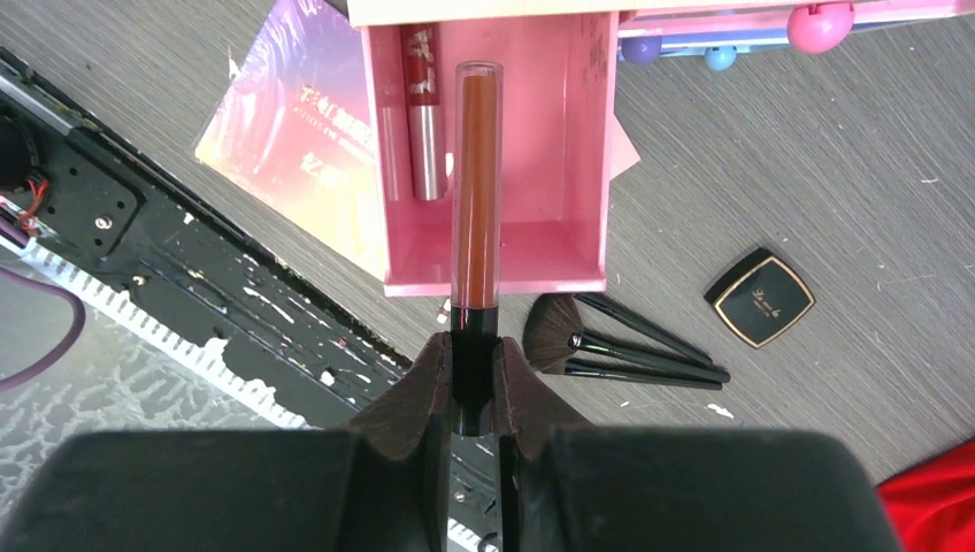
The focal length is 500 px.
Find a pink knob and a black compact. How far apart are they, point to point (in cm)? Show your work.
Pink knob: pixel (821, 37), depth ≈ 16.7 cm
Black compact: pixel (760, 298), depth ≈ 40.1 cm
Difference across the image ≈ 14.7 cm
Depth difference = 40.1 - 16.7 = 23.4 cm
Total distance = sqrt(difference across the image^2 + depth difference^2) = sqrt(14.7^2 + 23.4^2) = 27.6 cm
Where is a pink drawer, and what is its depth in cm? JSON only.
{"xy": [553, 51], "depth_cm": 20.3}
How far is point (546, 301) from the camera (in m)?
0.416
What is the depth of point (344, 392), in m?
0.457
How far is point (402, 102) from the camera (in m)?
0.197
